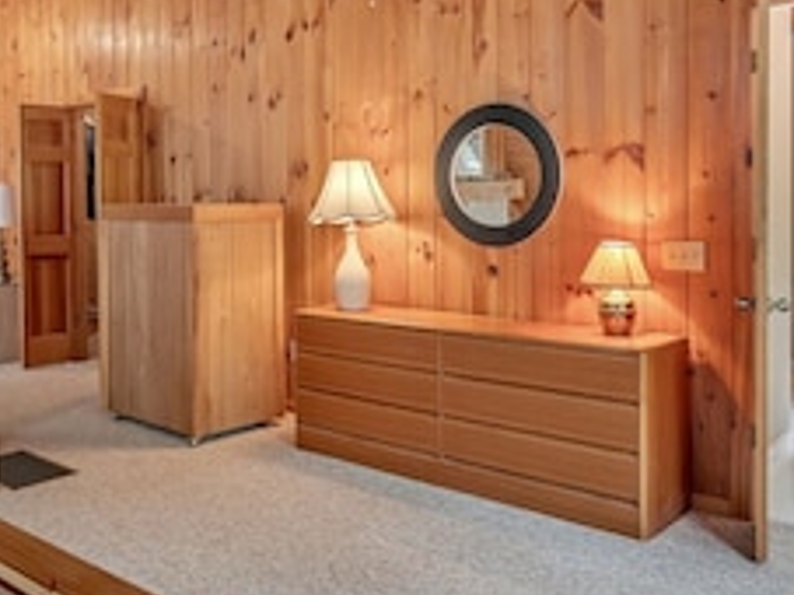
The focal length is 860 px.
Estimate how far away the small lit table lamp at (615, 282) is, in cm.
361.5
